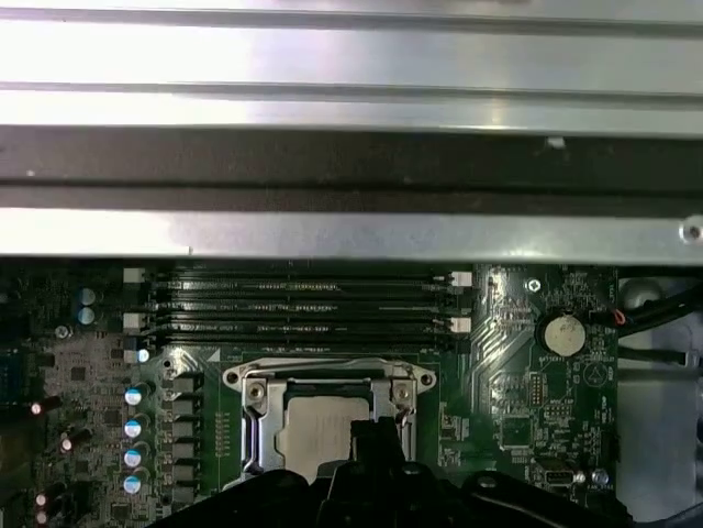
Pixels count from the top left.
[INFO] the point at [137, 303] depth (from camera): 7.6 in
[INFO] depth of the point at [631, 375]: 9.1 in
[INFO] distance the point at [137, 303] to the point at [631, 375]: 9.9 in
